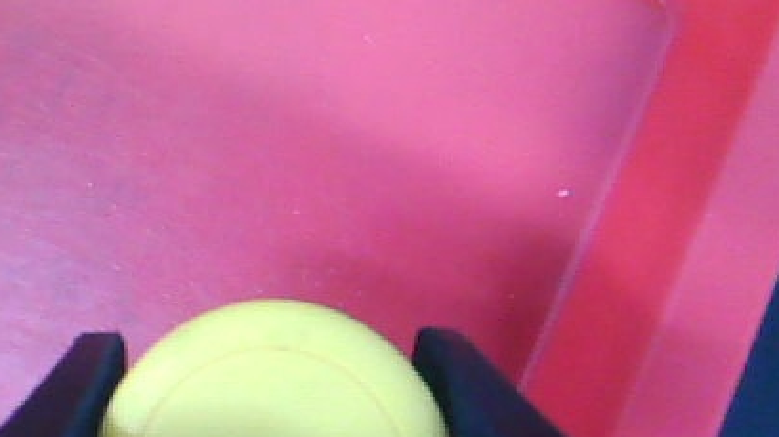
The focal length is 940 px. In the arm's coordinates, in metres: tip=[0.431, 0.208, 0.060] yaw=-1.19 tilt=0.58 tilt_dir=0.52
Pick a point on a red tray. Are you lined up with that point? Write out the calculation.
Red tray: pixel (54, 41)
Spot straight below the gripper: (267, 402)
Offset right in the image ≈ -0.053 m
Offset up in the image ≈ 0.074 m
Image right, in the arm's axes = (cos(yaw), sin(yaw)) = (cos(-1.19), sin(-1.19)) = (0.372, -0.928)
Image up, in the arm's axes = (-sin(yaw), cos(yaw)) = (0.928, 0.372)
Move = offset right × image right + offset up × image up = -0.053 × (0.372, -0.928) + 0.074 × (0.928, 0.372) = (0.049, 0.077) m
Goal = tip + move = (0.431, 0.208) + (0.049, 0.077) = (0.480, 0.285) m
Length of the move = √(0.049² + 0.077²) = 0.091 m
Lined up (within 0.02 m)? 0.091 ≥ 0.02, so no
